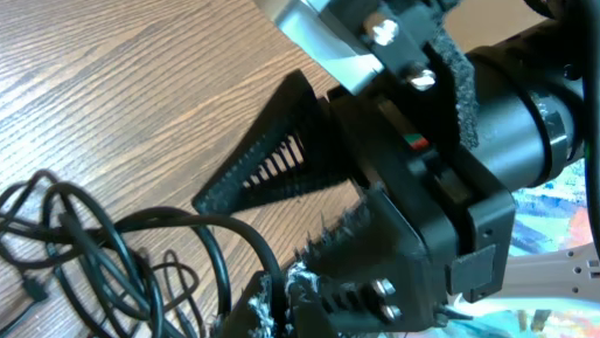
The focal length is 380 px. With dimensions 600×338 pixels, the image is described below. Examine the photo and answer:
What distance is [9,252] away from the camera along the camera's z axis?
336 millimetres

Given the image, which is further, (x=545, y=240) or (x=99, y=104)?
(x=545, y=240)

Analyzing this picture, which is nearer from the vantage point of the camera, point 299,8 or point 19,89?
point 299,8

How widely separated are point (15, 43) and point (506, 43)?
44.3cm

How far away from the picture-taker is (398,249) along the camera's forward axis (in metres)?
0.106

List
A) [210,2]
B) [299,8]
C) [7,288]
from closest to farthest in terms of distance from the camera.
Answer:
[299,8] < [7,288] < [210,2]

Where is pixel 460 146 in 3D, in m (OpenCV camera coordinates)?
(0.050, -0.007, 0.121)

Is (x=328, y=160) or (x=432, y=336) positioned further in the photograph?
(x=432, y=336)

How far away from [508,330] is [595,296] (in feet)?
3.878

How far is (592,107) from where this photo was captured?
13.3 cm

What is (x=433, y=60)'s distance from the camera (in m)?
0.107

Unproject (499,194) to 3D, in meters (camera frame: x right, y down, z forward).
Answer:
(0.055, 0.007, 0.107)

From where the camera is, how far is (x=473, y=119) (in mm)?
124

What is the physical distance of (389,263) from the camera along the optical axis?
11.2 cm

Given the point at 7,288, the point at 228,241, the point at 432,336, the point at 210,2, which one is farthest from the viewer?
the point at 432,336

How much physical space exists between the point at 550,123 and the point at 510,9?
80.7 cm

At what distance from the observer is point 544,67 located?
0.138 metres

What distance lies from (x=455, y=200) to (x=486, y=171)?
13mm

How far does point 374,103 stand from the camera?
142 mm

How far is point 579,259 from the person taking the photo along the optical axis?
365 millimetres

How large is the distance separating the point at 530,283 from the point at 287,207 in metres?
0.310

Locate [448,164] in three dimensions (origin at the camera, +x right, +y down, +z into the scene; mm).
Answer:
(46, -2, 120)

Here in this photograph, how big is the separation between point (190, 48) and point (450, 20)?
2.073ft
